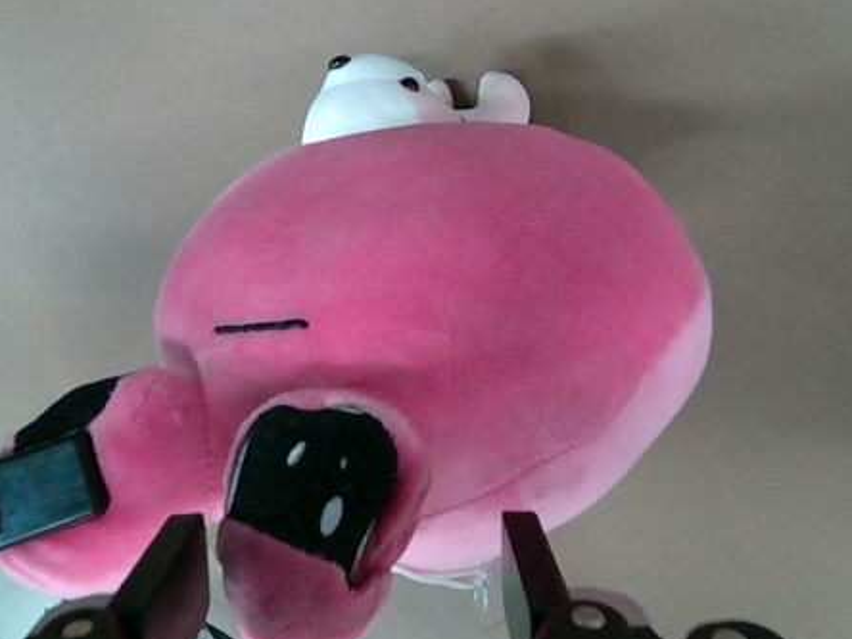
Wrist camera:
1. The toy at (428, 327) — how far ahead of the fingertips along the approach axis in cm?
For the fingertips to be even with the toy at (428, 327), the arm must advance 7.1 centimeters.
2. Give me the in-plane correction for aiming the gripper at the toy at (428, 327). In cm, please.
Lining the jaws up with the toy at (428, 327) requires a translation of 2.0 centimeters right and 3.5 centimeters up.
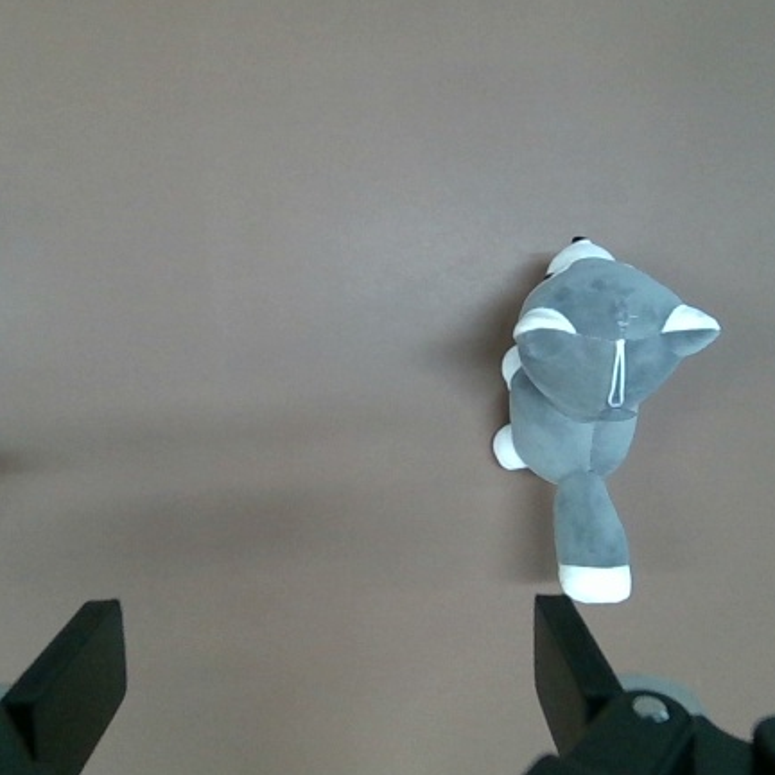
3. The toy at (605, 332) — how far ahead of the fingertips along the approach axis in cm?
For the fingertips to be even with the toy at (605, 332), the arm must advance 30.4 centimeters.
4. Give me the in-plane correction for aiming the gripper at the toy at (605, 332). In cm, please.
Lining the jaws up with the toy at (605, 332) requires a translation of 16.7 centimeters right and 3.9 centimeters up.
